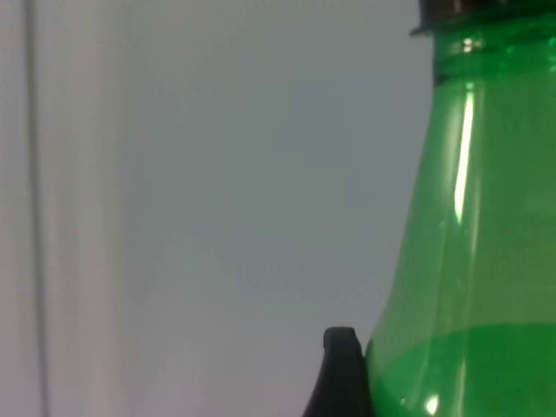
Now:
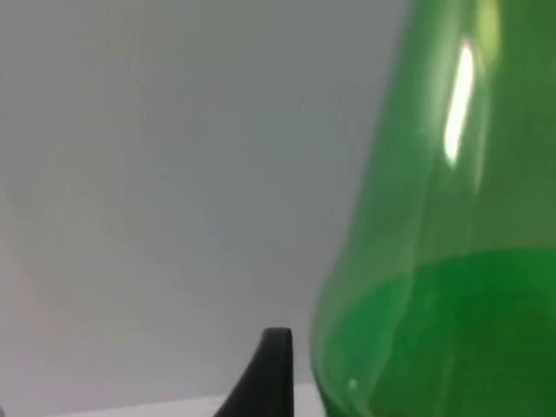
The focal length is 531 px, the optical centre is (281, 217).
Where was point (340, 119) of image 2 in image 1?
out of view
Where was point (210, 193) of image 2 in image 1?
out of view
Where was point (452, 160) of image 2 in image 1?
out of view
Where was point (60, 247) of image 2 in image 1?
out of view
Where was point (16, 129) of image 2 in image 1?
out of view
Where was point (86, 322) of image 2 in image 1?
out of view
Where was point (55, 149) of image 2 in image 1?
out of view
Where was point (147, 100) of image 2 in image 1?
out of view
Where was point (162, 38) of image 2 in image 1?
out of view
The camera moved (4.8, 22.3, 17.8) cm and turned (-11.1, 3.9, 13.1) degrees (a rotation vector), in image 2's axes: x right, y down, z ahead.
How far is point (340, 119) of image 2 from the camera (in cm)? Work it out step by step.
Same point in image 1: out of view, so can't triangulate
Depth by eye ≈ 23.3 cm
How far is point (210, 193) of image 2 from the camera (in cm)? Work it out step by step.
Same point in image 1: out of view, so can't triangulate
Depth by eye ≈ 24.6 cm
